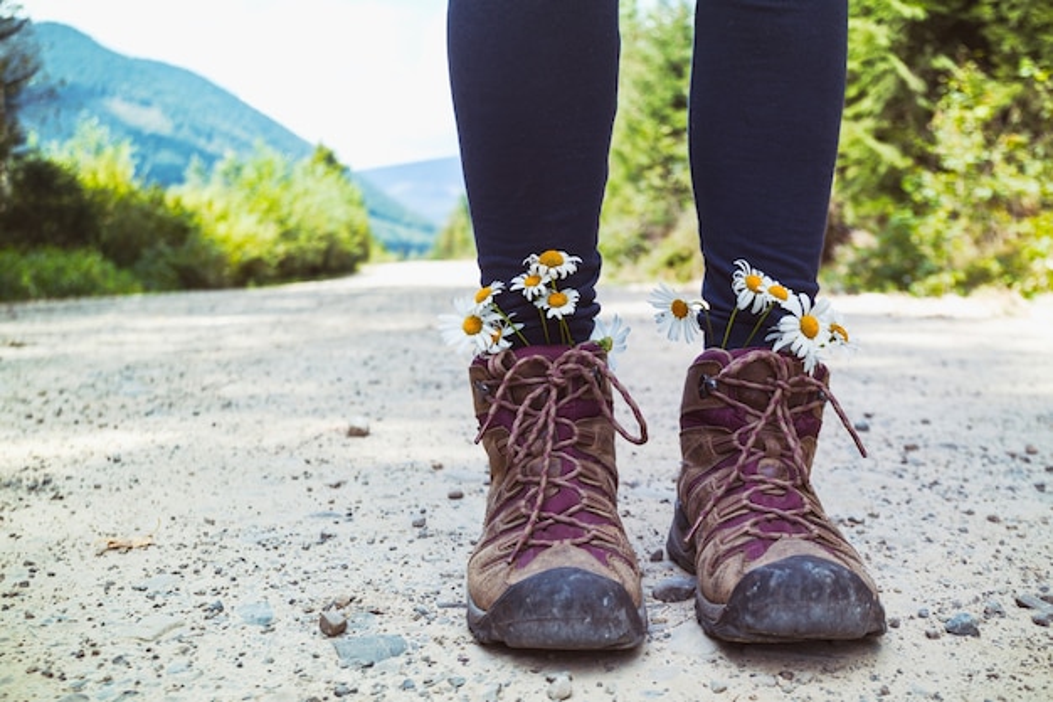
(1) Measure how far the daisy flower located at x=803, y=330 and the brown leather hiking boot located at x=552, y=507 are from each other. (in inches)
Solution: Roughly 7.3 in.
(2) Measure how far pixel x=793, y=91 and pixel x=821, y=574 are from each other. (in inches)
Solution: Roughly 11.6 in.
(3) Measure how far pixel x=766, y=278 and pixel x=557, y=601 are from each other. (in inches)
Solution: Roughly 9.5 in.
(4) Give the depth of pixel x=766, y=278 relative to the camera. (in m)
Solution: About 0.839 m.
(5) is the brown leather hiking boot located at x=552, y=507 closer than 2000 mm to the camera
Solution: Yes.
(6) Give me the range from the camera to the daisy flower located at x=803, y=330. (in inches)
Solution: I'd estimate 32.8 in.
